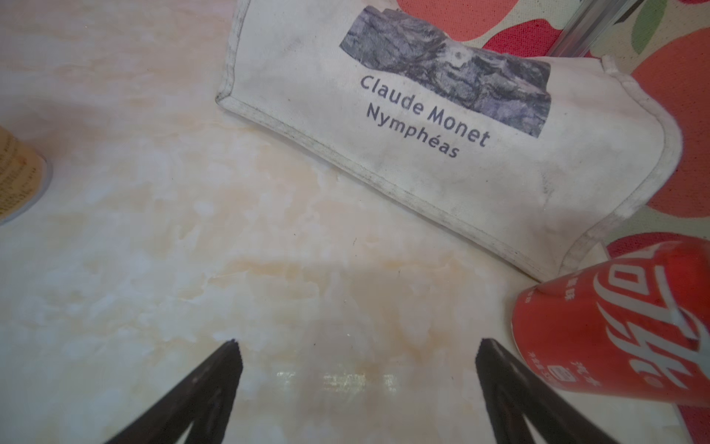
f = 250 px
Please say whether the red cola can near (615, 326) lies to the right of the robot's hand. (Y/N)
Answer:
Y.
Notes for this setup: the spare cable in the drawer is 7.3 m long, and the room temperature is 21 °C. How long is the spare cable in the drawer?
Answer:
7.3 m
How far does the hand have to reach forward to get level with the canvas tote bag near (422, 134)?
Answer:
About 0.14 m.
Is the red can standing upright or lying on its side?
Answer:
The red can is lying on its side.
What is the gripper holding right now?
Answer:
Nothing
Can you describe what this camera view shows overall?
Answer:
A glossy, cream-coloured marbled surface has a white cloth item printed with a picture and the words "Claude Monet Nymphéas" lying at its far side. A red can with white lettering is on the right, and part of a tan, round-edged object shows at the left edge. Two dark gripper fingers reach in from the bottom, and a colourful patterned material is visible in the upper right.
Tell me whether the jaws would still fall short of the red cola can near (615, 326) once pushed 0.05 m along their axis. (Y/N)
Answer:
N.
